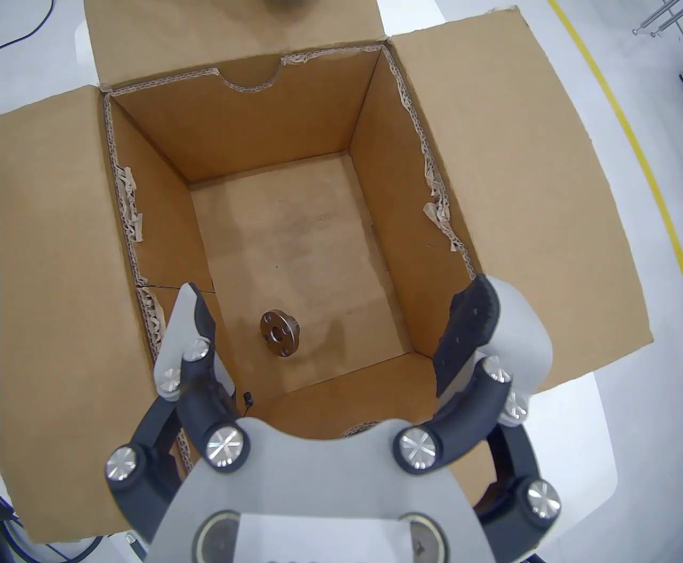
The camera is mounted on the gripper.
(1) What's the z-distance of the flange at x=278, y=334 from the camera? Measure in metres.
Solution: Approx. 0.297 metres
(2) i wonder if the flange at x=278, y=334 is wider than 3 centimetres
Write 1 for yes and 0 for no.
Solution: 1
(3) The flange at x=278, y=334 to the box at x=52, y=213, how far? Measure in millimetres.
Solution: Approx. 216 millimetres
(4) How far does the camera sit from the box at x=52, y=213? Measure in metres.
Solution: Approx. 0.155 metres
